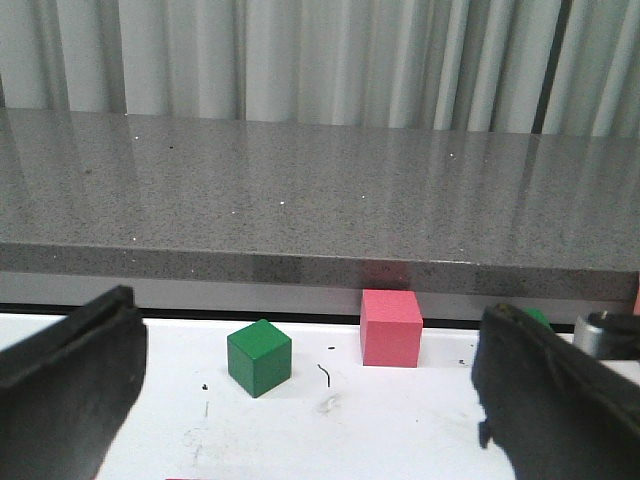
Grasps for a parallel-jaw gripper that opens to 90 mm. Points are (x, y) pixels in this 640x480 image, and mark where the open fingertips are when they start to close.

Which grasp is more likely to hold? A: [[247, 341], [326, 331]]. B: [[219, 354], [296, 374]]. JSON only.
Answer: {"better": "B", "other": "slips"}

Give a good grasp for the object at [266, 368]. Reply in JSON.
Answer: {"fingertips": [[215, 369], [300, 355]]}

